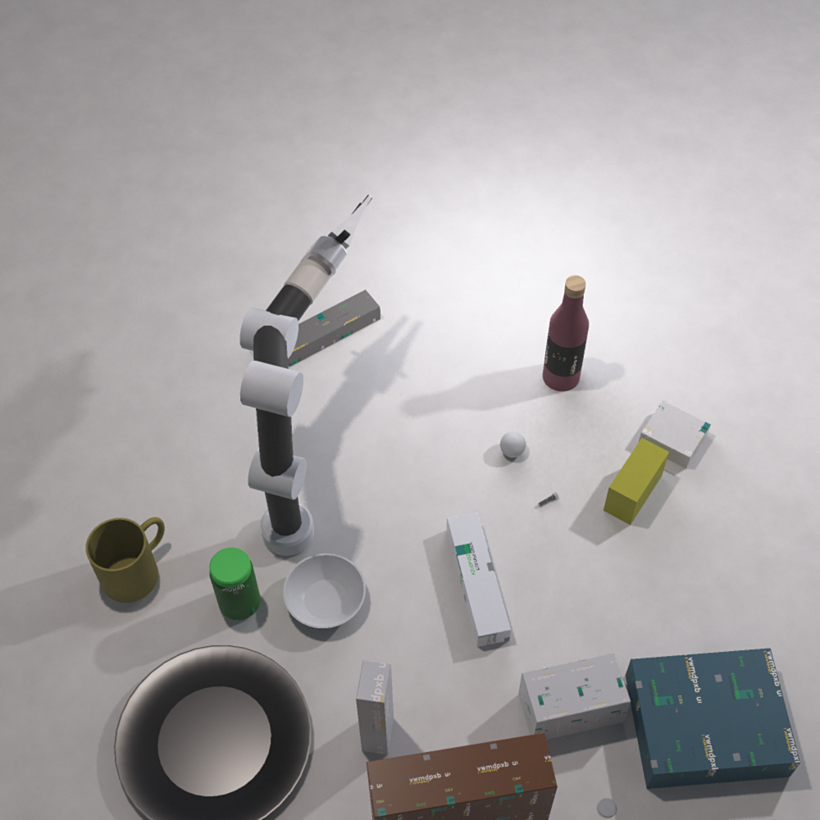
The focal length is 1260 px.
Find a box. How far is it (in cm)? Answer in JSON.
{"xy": [334, 325], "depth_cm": 203.9}
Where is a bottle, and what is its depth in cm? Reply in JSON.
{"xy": [567, 339], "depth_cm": 189.1}
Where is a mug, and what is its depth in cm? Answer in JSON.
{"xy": [120, 552], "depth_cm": 183.7}
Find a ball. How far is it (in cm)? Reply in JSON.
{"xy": [512, 444], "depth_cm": 190.4}
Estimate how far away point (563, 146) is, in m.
2.31
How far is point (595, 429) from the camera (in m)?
1.96
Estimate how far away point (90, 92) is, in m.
2.40
